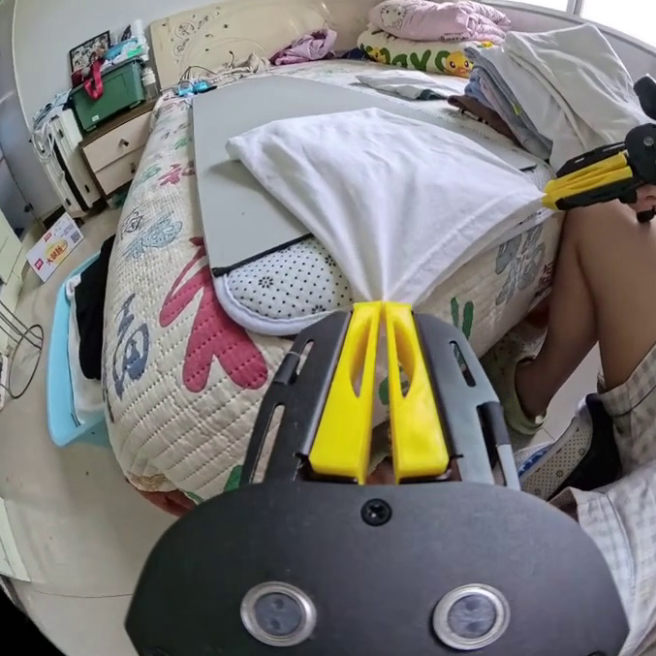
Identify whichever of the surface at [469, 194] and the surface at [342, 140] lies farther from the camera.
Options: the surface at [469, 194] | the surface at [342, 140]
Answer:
the surface at [342, 140]
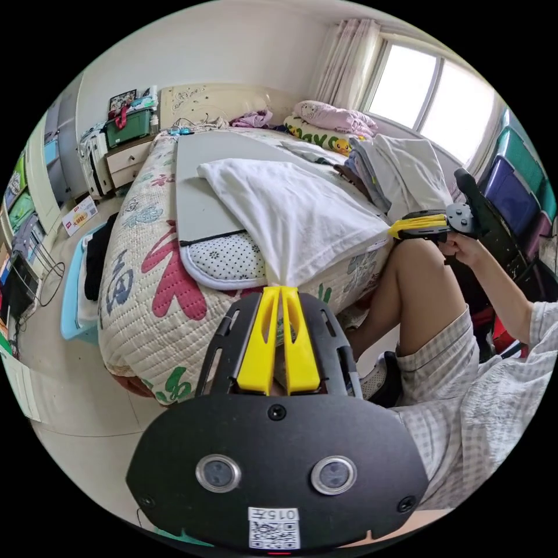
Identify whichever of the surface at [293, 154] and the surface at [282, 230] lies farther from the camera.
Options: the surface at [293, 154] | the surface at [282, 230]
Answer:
the surface at [293, 154]
